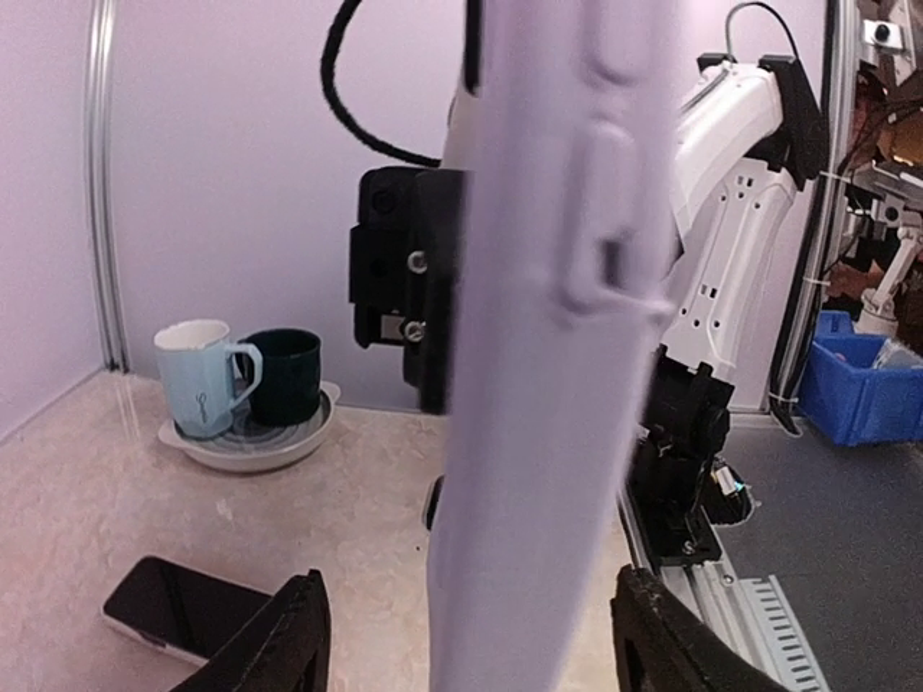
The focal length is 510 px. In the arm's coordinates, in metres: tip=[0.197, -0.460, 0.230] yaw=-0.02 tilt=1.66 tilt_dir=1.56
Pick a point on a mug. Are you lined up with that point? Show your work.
Mug: pixel (196, 352)
Going straight down, the gripper lands: below the picture
Gap right in the picture ≈ -0.251 m
Gap up in the picture ≈ 0.342 m
Picture right, in the arm's axes = (cos(yaw), sin(yaw)) = (cos(-0.02), sin(-0.02)) = (1.000, -0.020)
Picture up, in the arm's axes = (-sin(yaw), cos(yaw)) = (0.020, 1.000)
Move = gap right * picture right + gap up * picture up = -0.251 * (1.000, -0.020) + 0.342 * (0.020, 1.000) = (-0.244, 0.347) m
Target = tip + move = (0.197, -0.460) + (-0.244, 0.347) = (-0.047, -0.113) m
Length of the move = sqrt((-0.244)^2 + 0.347^2) = 0.424 m
Lined up (within 0.02 m)? 0.424 >= 0.02, so no
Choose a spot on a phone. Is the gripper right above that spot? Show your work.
Phone: pixel (183, 611)
Going straight down, the gripper lands: below the picture
Gap right in the picture ≈ -0.186 m
Gap up in the picture ≈ 0.131 m
Picture right, in the arm's axes = (cos(yaw), sin(yaw)) = (cos(-0.02), sin(-0.02)) = (1.000, -0.020)
Picture up, in the arm's axes = (-sin(yaw), cos(yaw)) = (0.020, 1.000)
Move = gap right * picture right + gap up * picture up = -0.186 * (1.000, -0.020) + 0.131 * (0.020, 1.000) = (-0.183, 0.135) m
Target = tip + move = (0.197, -0.460) + (-0.183, 0.135) = (0.014, -0.325) m
Length of the move = sqrt((-0.183)^2 + 0.135^2) = 0.227 m
Lined up (within 0.02 m)? 0.227 >= 0.02, so no
